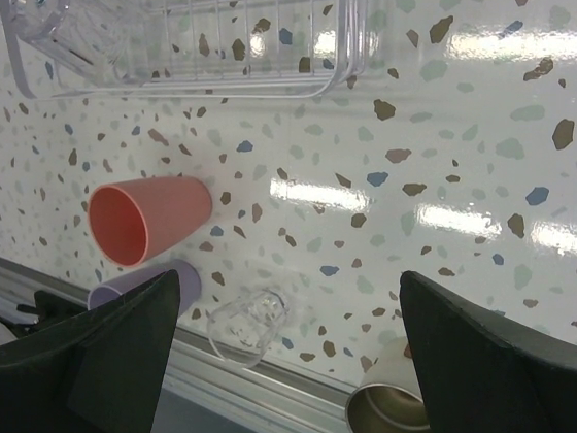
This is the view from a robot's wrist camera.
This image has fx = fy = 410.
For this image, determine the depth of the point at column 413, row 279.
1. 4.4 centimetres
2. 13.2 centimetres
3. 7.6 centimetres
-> 2
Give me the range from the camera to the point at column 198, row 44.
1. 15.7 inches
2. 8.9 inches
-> 1
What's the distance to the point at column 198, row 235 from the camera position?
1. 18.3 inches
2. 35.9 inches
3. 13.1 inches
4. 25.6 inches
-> 1
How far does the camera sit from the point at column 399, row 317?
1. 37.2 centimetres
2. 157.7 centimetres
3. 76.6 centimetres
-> 1
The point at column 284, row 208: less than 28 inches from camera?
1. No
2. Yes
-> 2
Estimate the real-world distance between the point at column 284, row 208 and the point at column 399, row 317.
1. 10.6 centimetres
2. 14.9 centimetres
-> 2
